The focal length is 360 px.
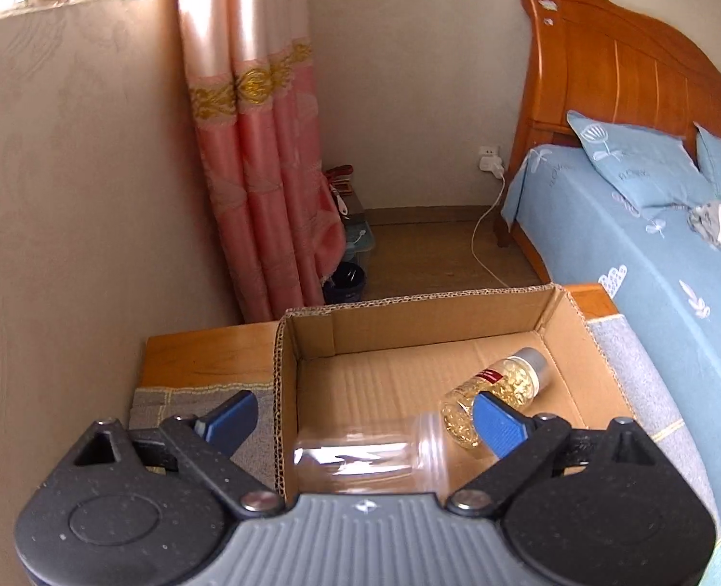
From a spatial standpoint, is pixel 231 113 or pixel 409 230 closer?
pixel 231 113

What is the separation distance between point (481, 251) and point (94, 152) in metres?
1.286

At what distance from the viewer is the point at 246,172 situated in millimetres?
518

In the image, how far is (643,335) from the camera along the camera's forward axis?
632 mm

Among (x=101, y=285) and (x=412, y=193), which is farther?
(x=412, y=193)

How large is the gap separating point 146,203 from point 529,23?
130.0 centimetres

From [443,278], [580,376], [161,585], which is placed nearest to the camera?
[161,585]

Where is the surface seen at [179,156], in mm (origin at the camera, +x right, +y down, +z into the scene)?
(-276, -210, 471)

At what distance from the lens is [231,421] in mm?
118

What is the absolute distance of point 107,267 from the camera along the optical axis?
28.5 cm

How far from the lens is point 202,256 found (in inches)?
22.61

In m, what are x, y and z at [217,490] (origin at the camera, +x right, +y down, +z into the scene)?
(-0.029, 0.040, 0.061)

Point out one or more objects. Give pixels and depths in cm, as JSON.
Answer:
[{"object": "jar", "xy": [369, 460], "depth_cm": 24.9}]

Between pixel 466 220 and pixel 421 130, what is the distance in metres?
0.442

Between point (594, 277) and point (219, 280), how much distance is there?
2.957 feet

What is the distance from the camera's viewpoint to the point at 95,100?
23.8 cm

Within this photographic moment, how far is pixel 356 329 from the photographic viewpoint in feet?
0.974

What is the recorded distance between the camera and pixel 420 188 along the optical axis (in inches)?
53.33
